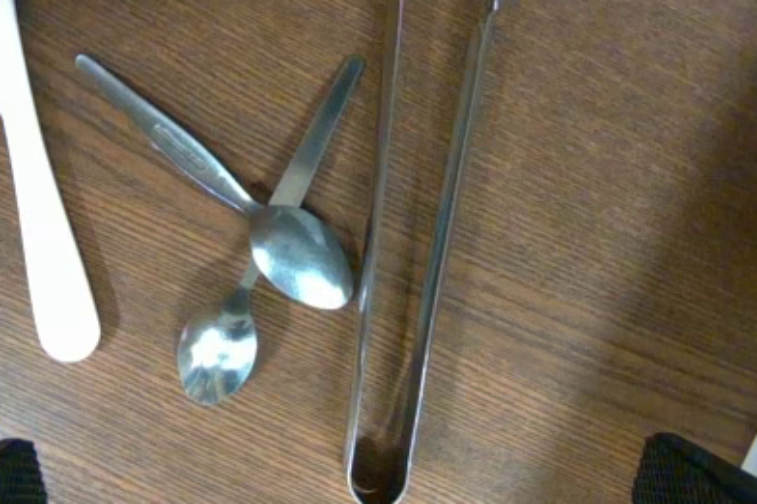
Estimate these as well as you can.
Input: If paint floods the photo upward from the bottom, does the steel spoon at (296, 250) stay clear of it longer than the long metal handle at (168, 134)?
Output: no
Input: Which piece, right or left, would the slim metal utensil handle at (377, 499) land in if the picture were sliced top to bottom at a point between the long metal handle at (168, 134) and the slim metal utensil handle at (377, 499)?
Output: right
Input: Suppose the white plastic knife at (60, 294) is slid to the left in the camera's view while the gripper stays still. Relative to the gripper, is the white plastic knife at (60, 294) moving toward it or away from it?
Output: away from it
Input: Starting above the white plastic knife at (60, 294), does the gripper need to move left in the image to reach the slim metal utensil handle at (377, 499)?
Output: no
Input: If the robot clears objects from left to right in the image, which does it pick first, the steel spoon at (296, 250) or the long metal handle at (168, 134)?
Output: the long metal handle
